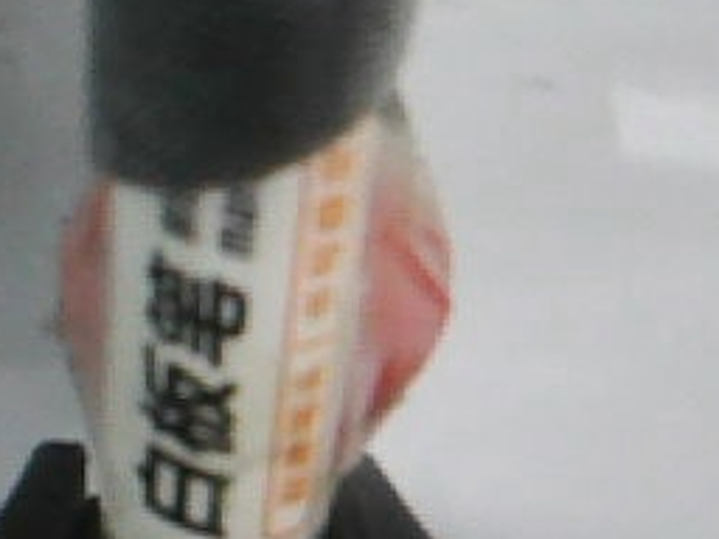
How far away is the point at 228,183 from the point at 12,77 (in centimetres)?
4.9

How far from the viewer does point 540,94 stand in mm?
123

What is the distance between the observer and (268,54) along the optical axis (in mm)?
73

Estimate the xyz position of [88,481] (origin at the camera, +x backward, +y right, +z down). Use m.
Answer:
(-0.112, -0.022, 0.018)

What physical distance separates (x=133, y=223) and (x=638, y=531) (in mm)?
113

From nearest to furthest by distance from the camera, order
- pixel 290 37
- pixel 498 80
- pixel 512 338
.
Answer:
pixel 290 37 < pixel 498 80 < pixel 512 338

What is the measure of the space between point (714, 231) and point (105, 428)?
69mm

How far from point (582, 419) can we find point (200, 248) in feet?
0.29

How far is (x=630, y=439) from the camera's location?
0.16 meters

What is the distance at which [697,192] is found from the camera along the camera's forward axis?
0.13 meters

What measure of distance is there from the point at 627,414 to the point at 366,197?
82 mm

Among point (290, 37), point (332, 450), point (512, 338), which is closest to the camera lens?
point (290, 37)

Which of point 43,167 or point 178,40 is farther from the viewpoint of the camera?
point 43,167

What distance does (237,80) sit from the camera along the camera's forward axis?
0.07 m

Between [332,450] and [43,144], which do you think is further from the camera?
[43,144]

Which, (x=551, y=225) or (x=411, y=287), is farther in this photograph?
(x=551, y=225)

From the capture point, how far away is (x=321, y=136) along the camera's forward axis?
0.08 metres

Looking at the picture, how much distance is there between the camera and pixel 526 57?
0.12 meters

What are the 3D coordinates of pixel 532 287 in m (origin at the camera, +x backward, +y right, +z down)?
(-0.141, 0.017, 0.002)

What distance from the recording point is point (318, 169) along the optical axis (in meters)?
0.08

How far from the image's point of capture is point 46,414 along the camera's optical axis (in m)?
0.15

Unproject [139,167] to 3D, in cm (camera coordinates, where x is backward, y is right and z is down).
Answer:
(-7.8, -1.3, -0.6)
